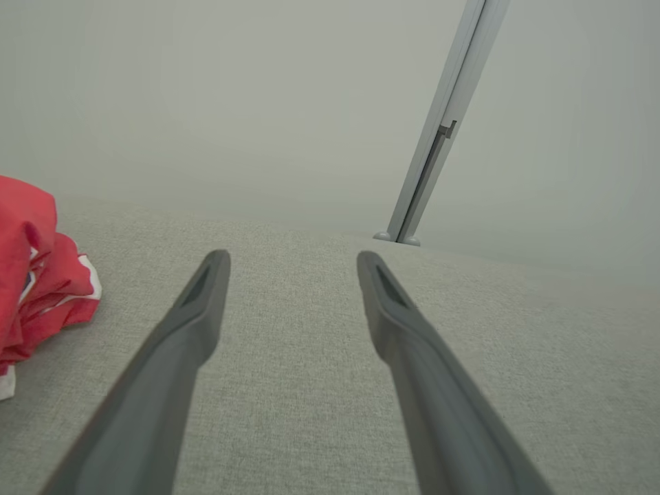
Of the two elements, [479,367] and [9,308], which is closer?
[9,308]

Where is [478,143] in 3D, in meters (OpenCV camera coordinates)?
(0.296, -0.207, 0.687)

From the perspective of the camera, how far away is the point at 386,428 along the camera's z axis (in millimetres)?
218

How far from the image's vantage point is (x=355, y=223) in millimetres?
758

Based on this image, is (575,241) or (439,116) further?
(575,241)

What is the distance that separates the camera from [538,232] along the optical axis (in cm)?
79.0

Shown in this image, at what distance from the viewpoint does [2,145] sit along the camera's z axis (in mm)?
631

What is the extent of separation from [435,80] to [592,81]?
293 millimetres

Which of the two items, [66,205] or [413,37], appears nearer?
[66,205]

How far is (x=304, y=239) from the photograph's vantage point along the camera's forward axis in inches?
16.21

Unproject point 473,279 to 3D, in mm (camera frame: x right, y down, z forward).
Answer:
(170, 39, 414)

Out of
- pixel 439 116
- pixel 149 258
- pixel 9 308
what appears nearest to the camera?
pixel 9 308

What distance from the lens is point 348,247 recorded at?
416 mm

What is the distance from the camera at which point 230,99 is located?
618 millimetres

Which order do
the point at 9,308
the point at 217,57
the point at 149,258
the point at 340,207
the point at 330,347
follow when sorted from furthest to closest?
the point at 340,207 → the point at 217,57 → the point at 149,258 → the point at 330,347 → the point at 9,308

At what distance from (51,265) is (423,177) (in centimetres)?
67.3

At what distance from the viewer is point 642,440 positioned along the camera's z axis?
0.258 meters

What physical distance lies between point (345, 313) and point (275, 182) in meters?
0.464

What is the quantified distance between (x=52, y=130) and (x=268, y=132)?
0.443m

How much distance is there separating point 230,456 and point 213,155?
601mm

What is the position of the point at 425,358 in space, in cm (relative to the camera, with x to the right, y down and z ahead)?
(1.9, 2.3, 7.1)

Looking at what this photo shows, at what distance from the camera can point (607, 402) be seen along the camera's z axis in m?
0.282

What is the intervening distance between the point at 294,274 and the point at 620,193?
791 millimetres
